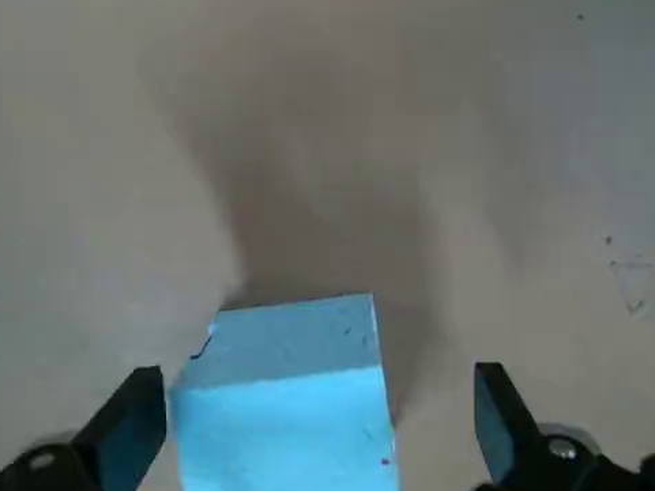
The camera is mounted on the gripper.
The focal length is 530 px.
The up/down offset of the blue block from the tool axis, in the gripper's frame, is 0.5 centimeters down.
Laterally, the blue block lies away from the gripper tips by 1.0 centimeters left.
